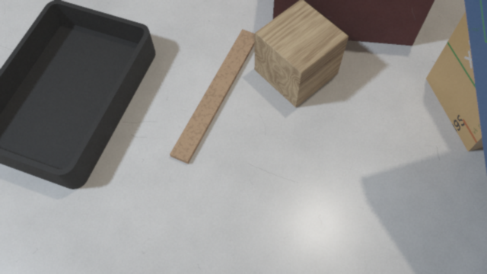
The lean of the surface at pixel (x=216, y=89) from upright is 90°.
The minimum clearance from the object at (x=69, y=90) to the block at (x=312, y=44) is 0.060 metres.
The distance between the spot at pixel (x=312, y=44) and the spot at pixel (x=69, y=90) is 0.137 metres.
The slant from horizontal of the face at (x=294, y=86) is 90°.
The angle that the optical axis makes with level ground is 63°.
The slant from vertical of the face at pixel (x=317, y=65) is 1°.
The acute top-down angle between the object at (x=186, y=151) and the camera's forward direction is 26°.
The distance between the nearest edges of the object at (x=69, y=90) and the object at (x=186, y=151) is 0.035 metres.
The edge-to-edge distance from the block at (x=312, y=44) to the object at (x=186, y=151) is 0.007 metres.
